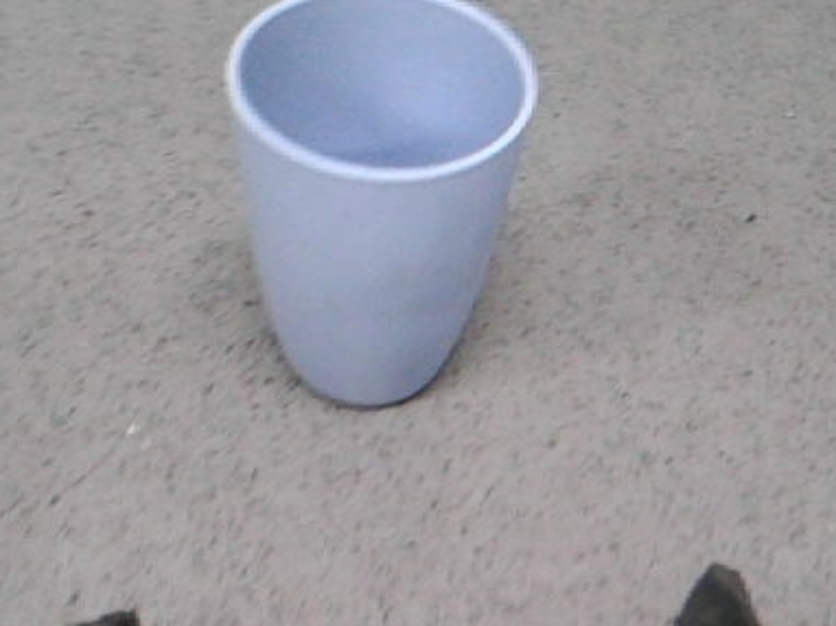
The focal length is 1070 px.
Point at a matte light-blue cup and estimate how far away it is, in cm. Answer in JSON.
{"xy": [381, 99], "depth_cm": 31.7}
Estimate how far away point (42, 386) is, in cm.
33.8
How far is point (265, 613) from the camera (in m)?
0.300
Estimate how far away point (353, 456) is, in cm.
33.4
